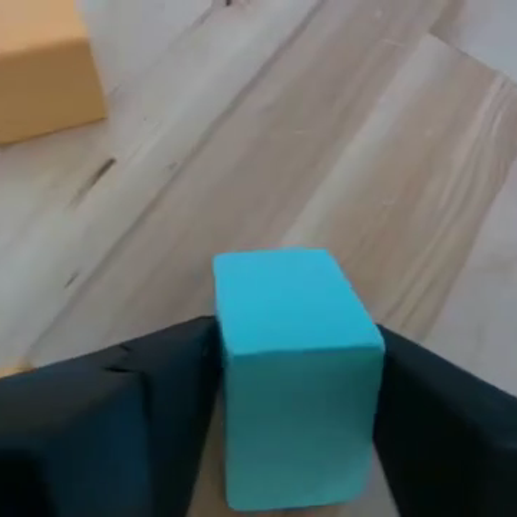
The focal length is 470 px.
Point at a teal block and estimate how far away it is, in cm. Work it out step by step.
Location: (292, 376)
Opposite edges: (225, 382), (381, 373)
Size in the image = √((381 − 225)² + (382 − 373)²) = 156 px
Real size ≈ 2.9 cm
Depth = focal length × real size ÷ size in the image = 470 × 2.9 ÷ 156 = 8.7 cm
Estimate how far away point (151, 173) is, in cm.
12.4
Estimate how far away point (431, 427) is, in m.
0.068
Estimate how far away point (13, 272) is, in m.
0.112
